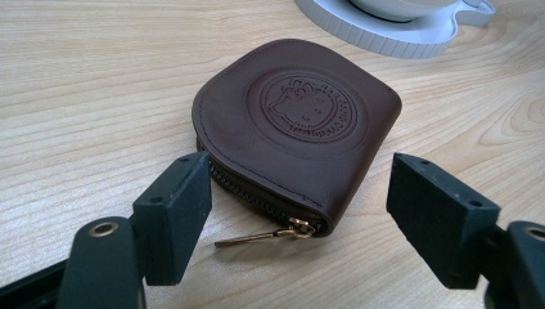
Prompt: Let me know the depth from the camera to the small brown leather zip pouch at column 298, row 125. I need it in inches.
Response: 5.2 inches

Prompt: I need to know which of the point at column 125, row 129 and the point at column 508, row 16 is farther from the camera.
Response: The point at column 508, row 16

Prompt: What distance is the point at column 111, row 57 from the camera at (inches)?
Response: 6.7 inches

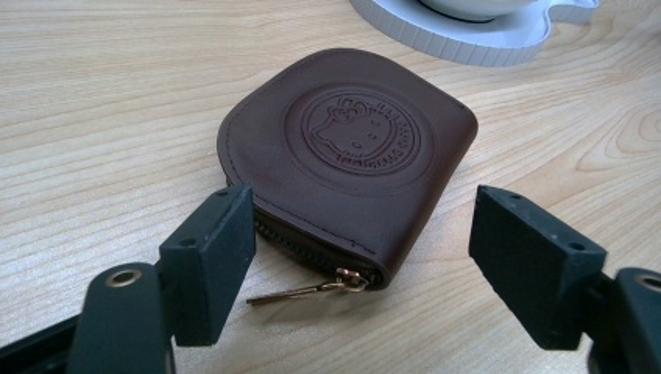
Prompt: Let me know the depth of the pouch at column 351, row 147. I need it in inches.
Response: 5.2 inches

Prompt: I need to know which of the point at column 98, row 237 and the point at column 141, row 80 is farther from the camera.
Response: The point at column 141, row 80

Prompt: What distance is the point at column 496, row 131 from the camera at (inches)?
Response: 7.8 inches

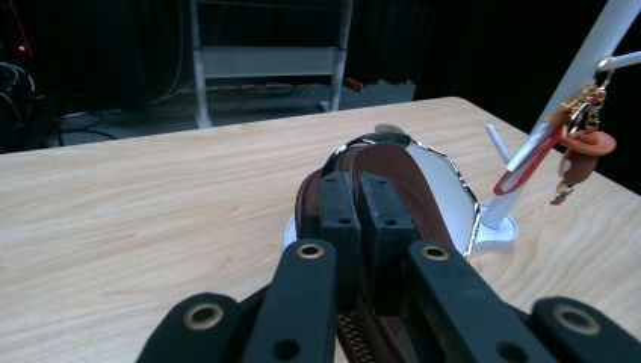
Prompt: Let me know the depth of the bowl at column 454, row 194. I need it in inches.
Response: 10.8 inches

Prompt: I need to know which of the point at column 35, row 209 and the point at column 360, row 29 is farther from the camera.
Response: The point at column 360, row 29

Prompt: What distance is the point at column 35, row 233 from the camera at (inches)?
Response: 11.4 inches

